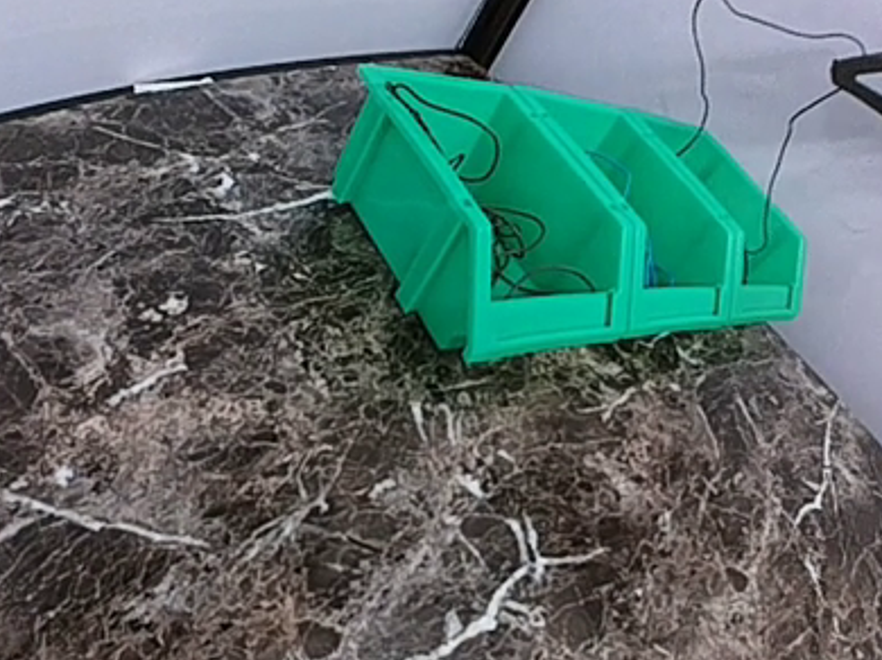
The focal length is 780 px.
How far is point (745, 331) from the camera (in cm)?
58.7
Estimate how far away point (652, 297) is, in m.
0.450
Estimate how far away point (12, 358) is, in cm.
29.5
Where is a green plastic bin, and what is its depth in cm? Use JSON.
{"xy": [424, 186], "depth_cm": 39.0}
